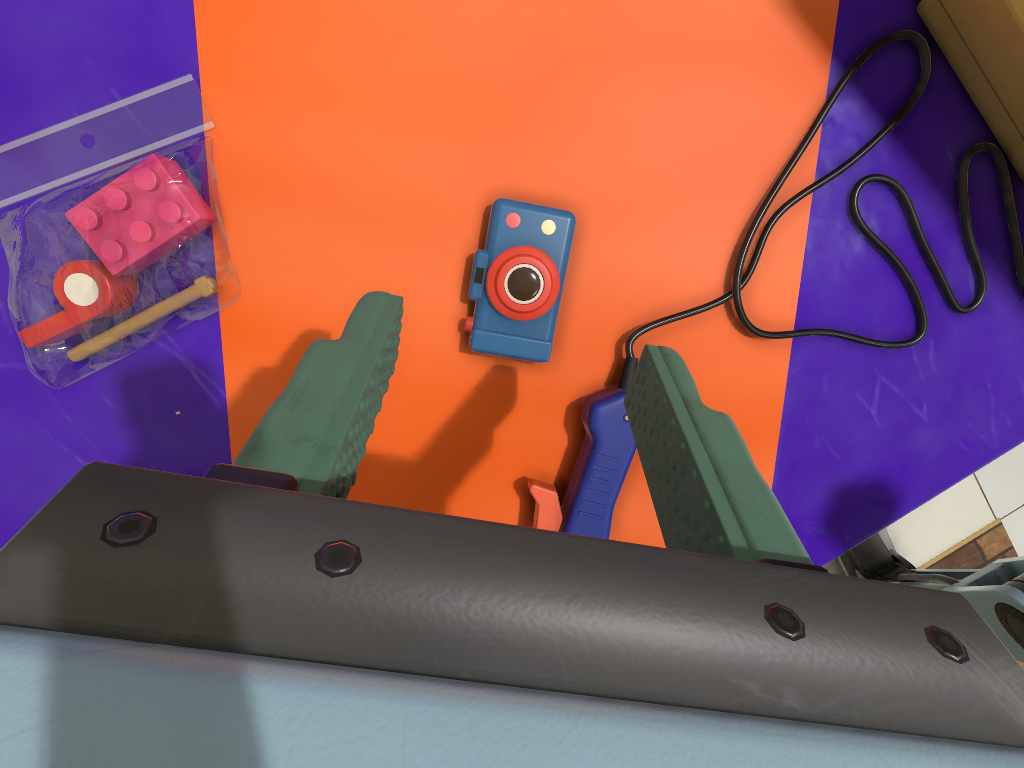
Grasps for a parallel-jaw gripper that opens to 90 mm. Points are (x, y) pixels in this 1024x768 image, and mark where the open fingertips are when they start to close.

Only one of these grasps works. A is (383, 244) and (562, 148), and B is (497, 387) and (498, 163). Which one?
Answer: B

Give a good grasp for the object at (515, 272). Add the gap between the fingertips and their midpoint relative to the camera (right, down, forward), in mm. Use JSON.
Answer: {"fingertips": [[443, 267], [587, 295]], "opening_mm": 60, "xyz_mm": [2, -42, 226]}

